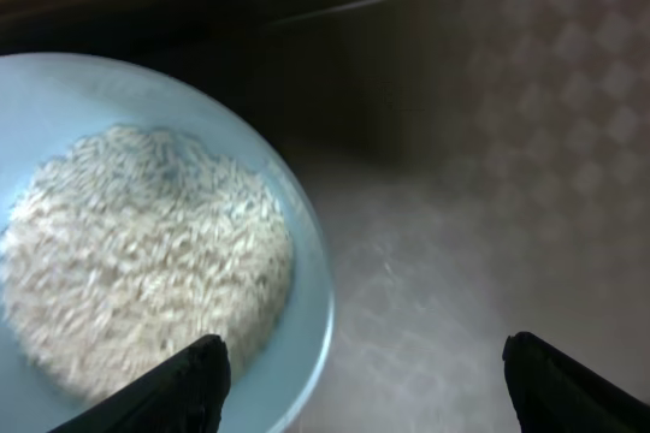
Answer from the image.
Input: need to line up on the blue plate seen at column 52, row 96, how much each way
Answer in inches. A rough figure will do.
Output: Left: 3 inches, then up: 2 inches
Input: How far forward along the gripper's axis does the blue plate sit relative to the gripper's fingertips in inches? A rough figure will do.
Output: Approx. 1 inch
